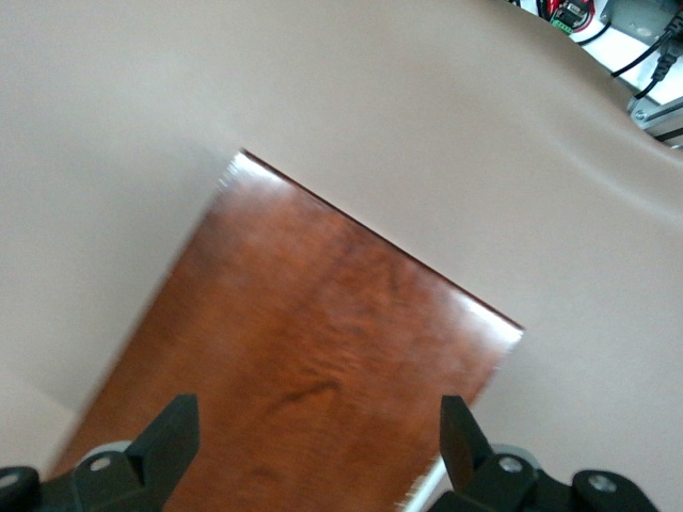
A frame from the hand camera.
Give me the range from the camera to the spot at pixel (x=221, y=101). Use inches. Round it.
The spot at pixel (x=221, y=101) sits about 21in away.
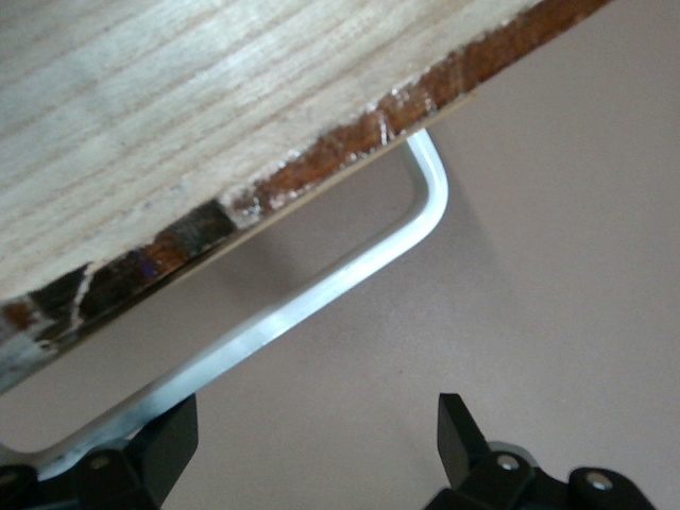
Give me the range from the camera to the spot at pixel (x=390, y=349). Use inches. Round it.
The spot at pixel (x=390, y=349) sits about 11in away.
